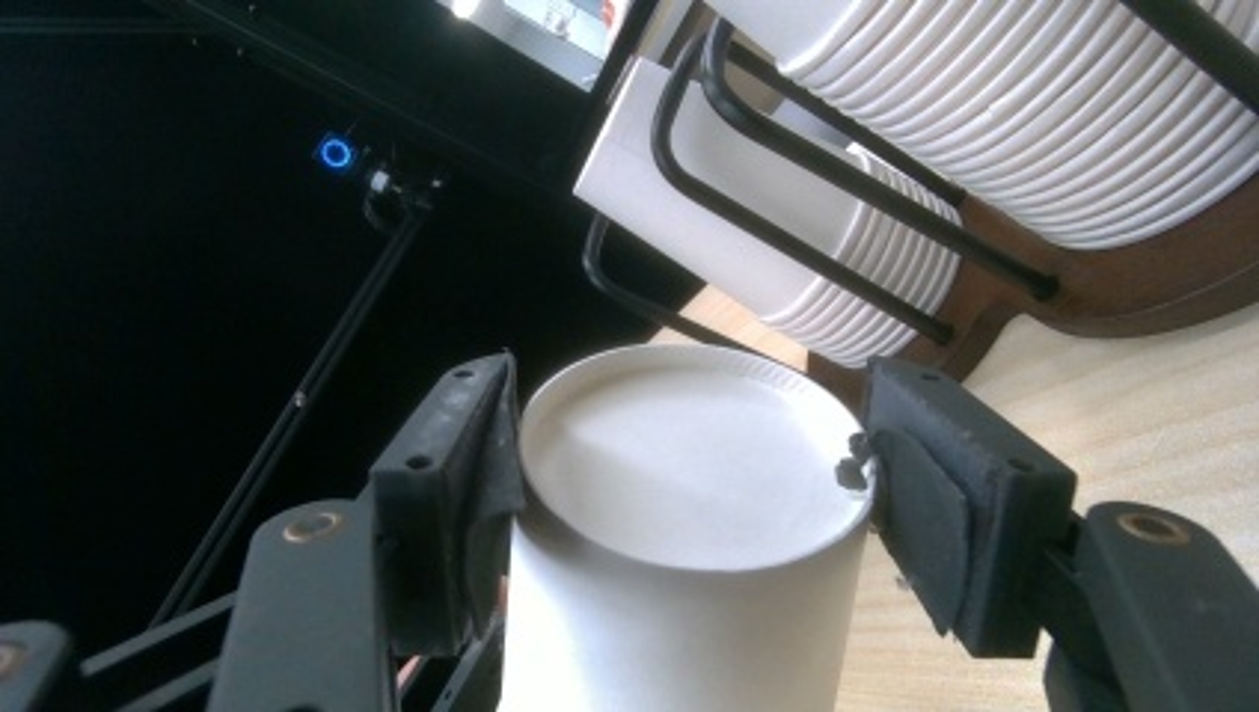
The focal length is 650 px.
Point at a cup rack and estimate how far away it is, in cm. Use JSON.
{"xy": [1156, 286], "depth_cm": 15.5}
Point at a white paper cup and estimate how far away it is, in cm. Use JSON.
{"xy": [687, 538], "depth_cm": 8.1}
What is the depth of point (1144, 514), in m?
0.066
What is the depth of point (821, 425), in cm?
11.1
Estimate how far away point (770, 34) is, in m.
0.156
